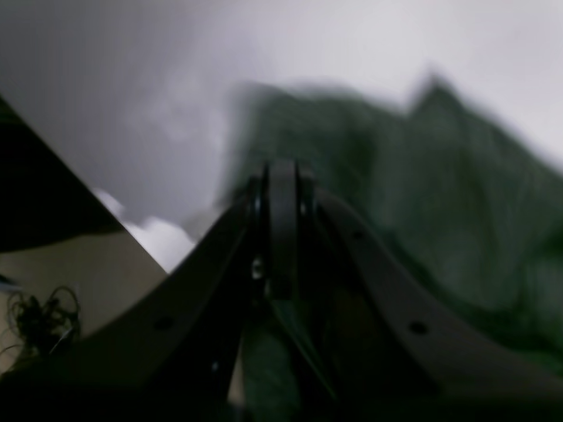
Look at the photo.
Distance (the spot at pixel (27, 337), the spot at pixel (475, 190)) (centimetres): 274.8
Distance (the spot at pixel (305, 98), the spot at pixel (478, 206)) (centimetres): 11.3
Distance (the spot at pixel (193, 298), the spot at pixel (37, 324)) (centimetres): 256.2
the spot at pixel (193, 298)/the spot at pixel (341, 155) farther from lens: spot at pixel (341, 155)
the spot at pixel (305, 98) camera range (centimetres): 19.5
less depth (the spot at pixel (478, 206) vs the spot at pixel (27, 337)): spot at pixel (478, 206)
closer one (the spot at pixel (37, 324), the spot at pixel (475, 190)): spot at pixel (475, 190)
